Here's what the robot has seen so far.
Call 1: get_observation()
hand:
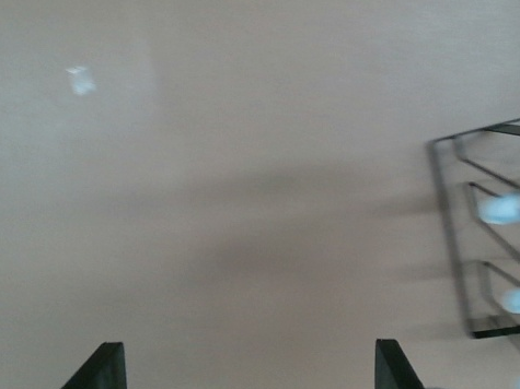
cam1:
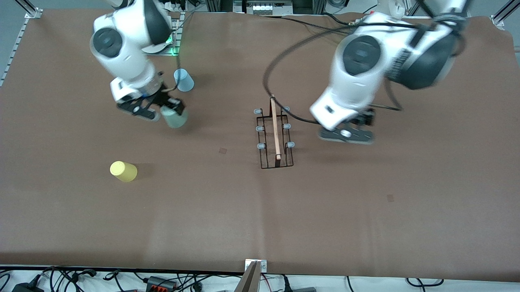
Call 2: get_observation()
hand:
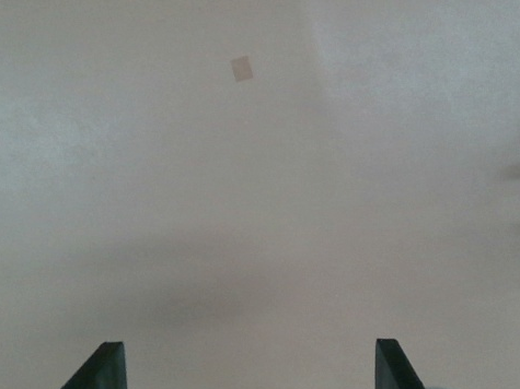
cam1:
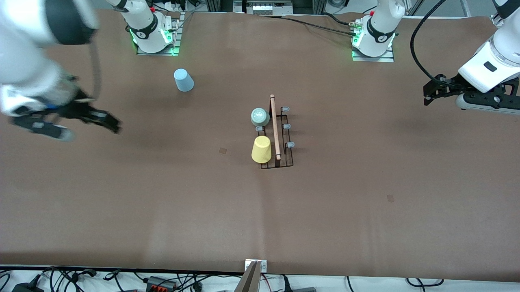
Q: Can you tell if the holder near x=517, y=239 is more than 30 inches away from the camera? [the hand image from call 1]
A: No.
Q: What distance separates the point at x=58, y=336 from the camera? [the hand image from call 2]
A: From the look of it, the point at x=58, y=336 is 24.4 inches from the camera.
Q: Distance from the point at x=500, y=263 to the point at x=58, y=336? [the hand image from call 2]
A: distance from the point at x=58, y=336 to the point at x=500, y=263 is roughly 24.6 inches
